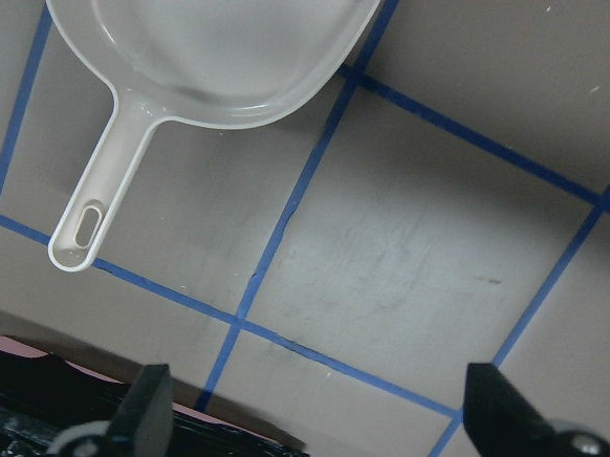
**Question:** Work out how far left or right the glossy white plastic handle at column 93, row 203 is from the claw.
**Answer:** 14.8 cm left or so.

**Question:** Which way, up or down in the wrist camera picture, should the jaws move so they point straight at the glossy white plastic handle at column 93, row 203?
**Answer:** Move up in the image.

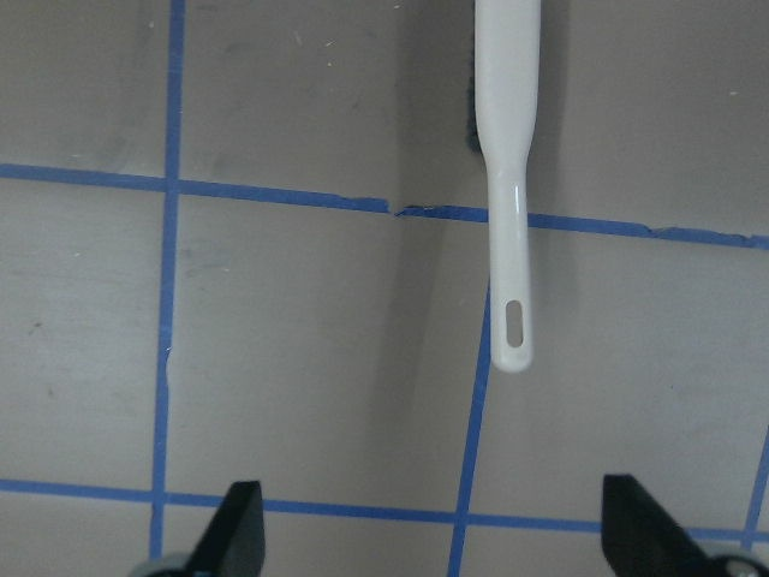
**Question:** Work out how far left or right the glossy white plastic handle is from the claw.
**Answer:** 5.7 cm right or so.

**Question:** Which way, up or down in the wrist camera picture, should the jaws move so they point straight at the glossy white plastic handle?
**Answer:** Move up in the image.

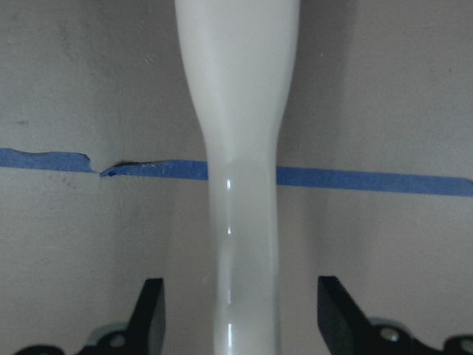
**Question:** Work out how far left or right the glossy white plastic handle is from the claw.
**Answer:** 0.4 cm left or so.

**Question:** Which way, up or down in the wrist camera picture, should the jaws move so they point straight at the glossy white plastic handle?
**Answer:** Move up in the image.

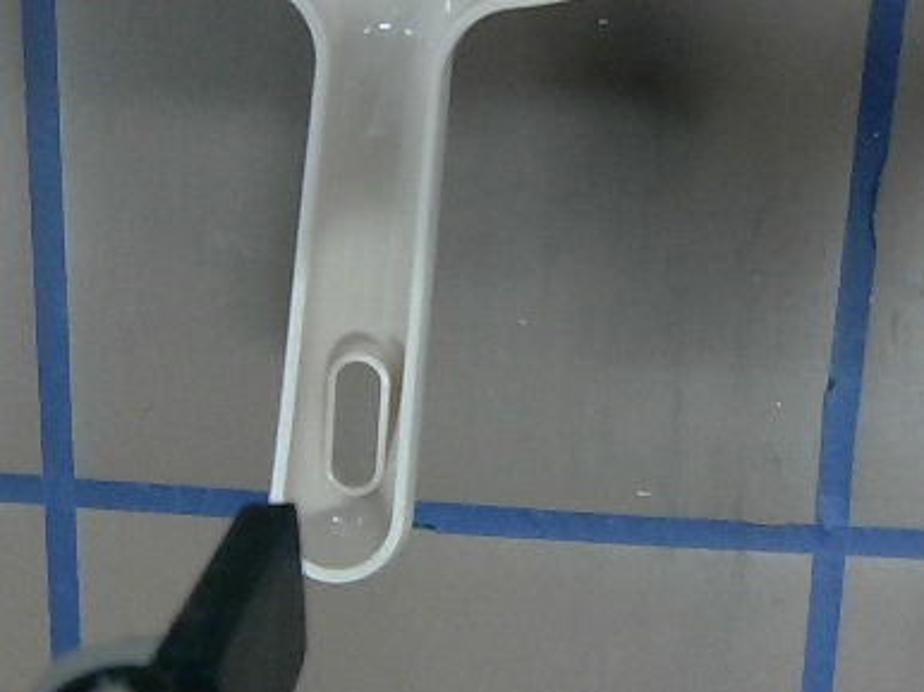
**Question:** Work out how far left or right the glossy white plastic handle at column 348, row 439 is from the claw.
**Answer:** 6.3 cm left or so.

